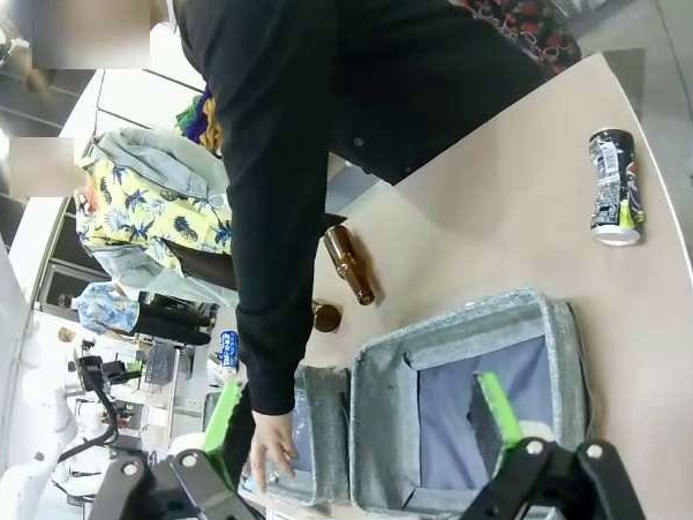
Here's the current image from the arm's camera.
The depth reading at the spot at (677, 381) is 26.7cm.
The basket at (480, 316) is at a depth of 40.9cm.
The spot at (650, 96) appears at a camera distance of 110.2cm.
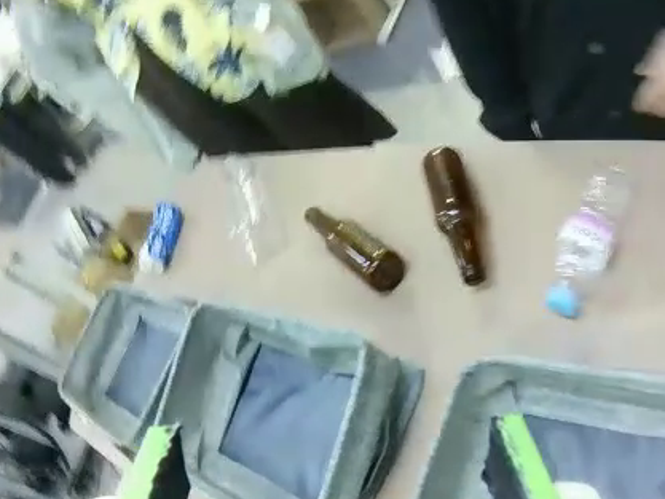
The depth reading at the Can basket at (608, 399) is 45.9cm.
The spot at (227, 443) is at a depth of 71.7cm.
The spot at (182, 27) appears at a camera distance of 104.5cm.
